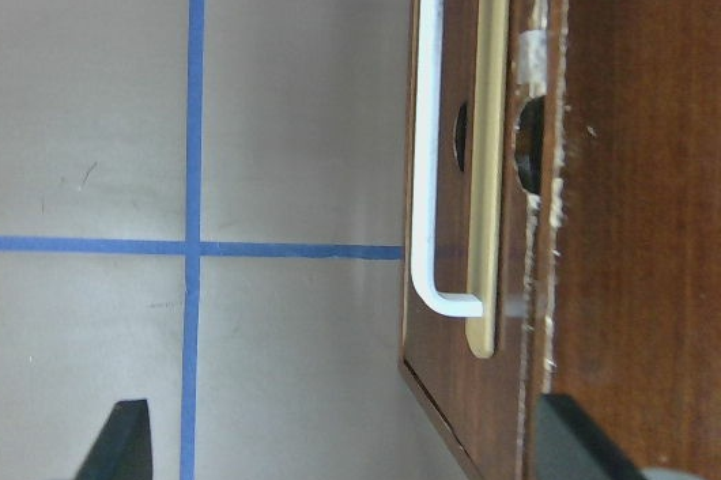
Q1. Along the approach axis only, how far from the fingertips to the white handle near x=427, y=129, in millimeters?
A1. 150

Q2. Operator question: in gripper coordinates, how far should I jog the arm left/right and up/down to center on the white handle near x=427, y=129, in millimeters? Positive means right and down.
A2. 53, -67

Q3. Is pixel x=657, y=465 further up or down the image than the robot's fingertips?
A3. down

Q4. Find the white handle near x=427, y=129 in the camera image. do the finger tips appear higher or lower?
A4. lower

